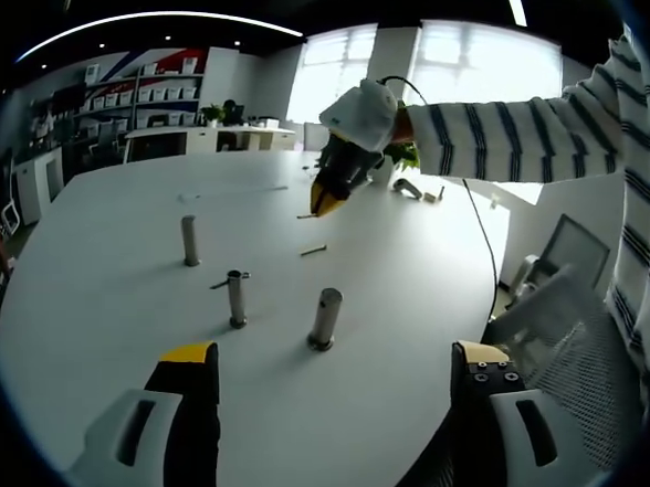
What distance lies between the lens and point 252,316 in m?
0.236

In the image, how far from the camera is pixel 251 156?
97.4 centimetres

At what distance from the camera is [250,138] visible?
3440 mm

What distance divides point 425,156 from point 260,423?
0.344 metres

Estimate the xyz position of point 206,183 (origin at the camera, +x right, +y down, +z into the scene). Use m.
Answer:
(-0.328, -0.164, 0.571)

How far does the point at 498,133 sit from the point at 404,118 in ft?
0.414

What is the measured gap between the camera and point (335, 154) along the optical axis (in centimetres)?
29.5

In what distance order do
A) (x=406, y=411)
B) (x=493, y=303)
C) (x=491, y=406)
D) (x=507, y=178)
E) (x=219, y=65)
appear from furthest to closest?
(x=219, y=65), (x=493, y=303), (x=507, y=178), (x=406, y=411), (x=491, y=406)

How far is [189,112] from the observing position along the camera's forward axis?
12.680 feet

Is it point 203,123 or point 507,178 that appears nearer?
point 507,178

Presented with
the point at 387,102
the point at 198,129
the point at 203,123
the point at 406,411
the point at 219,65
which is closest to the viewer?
the point at 406,411

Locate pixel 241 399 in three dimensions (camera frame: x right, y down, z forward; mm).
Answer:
(-70, 128, 153)

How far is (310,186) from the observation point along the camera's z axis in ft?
2.283

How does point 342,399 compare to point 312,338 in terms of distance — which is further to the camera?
point 312,338

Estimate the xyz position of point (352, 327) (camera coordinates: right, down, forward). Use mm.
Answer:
(30, 94, 250)

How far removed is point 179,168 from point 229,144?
12.214 ft

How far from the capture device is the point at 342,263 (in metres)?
0.360

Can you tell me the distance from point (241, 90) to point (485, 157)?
582.8 centimetres

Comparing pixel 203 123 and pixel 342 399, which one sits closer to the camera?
pixel 342 399

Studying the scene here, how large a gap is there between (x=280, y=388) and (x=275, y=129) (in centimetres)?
369.9

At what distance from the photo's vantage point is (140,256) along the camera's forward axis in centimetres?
26.7

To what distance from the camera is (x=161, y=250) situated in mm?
292

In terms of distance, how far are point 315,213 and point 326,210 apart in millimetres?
19
